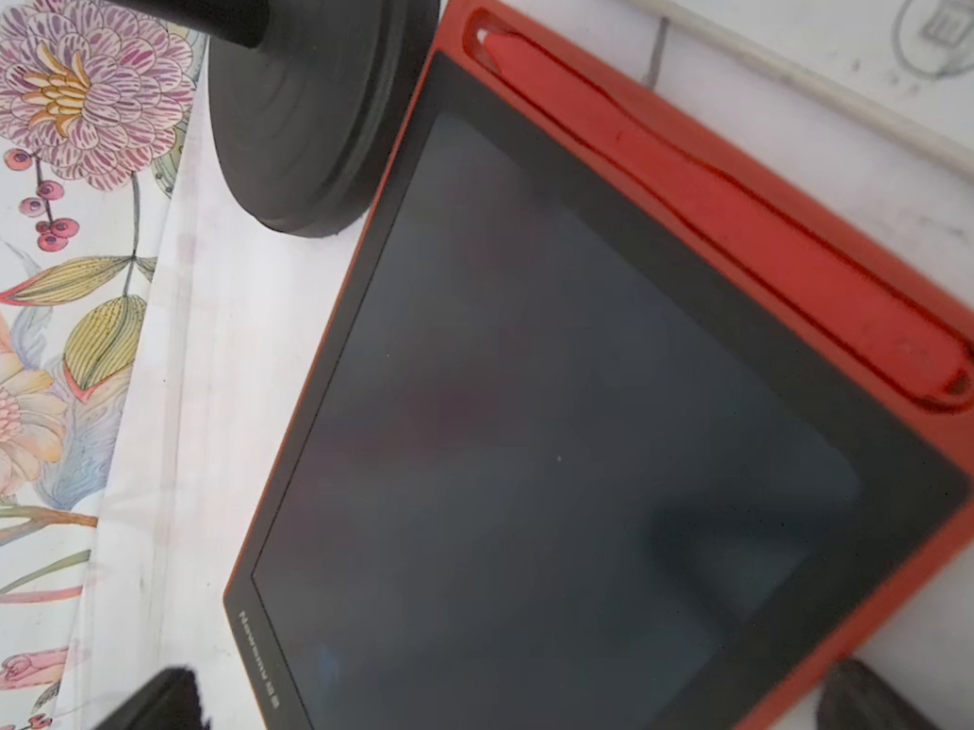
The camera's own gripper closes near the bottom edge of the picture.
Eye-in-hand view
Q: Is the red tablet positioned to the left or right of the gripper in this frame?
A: right
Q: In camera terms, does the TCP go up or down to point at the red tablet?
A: up
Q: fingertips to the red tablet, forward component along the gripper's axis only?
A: 3.4 cm
